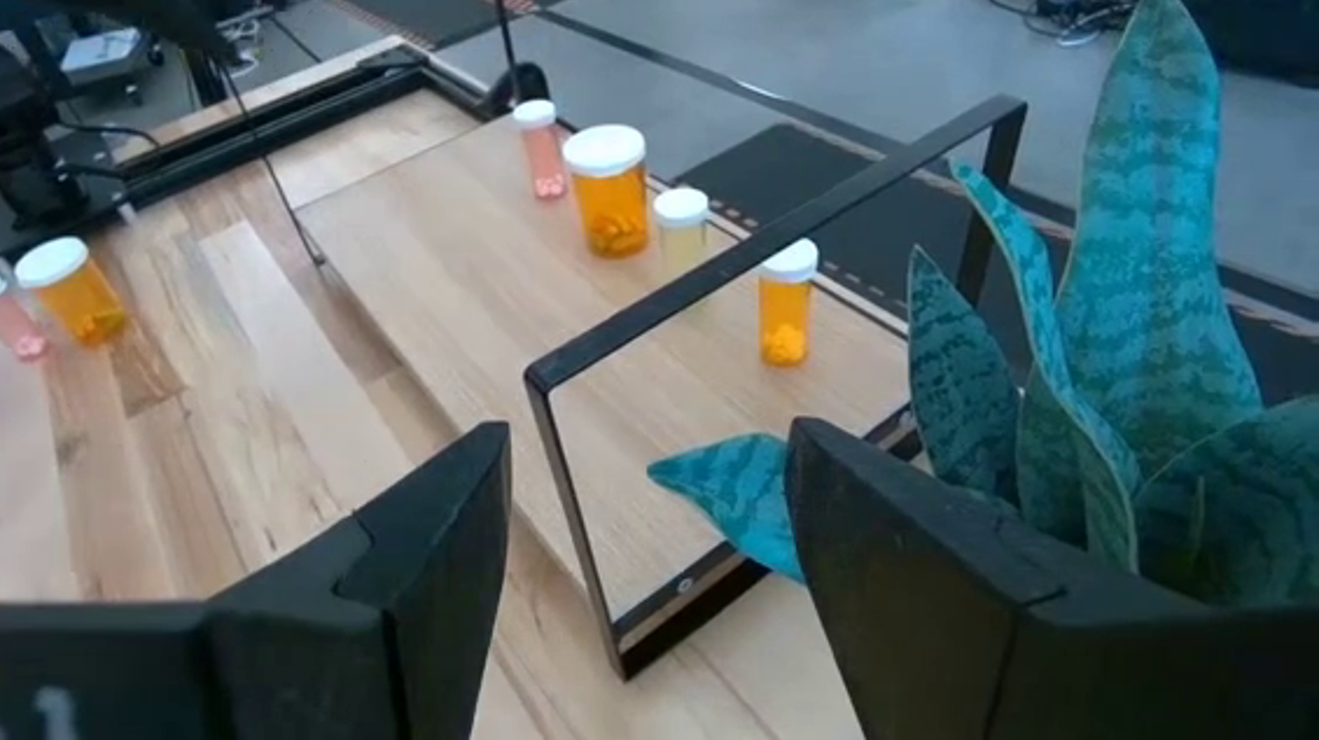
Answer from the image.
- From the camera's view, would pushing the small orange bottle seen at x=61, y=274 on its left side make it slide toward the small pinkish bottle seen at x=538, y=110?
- yes
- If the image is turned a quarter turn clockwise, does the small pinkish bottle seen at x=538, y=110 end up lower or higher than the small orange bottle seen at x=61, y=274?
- lower
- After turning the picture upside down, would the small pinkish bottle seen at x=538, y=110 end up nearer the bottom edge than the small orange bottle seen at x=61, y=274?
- yes
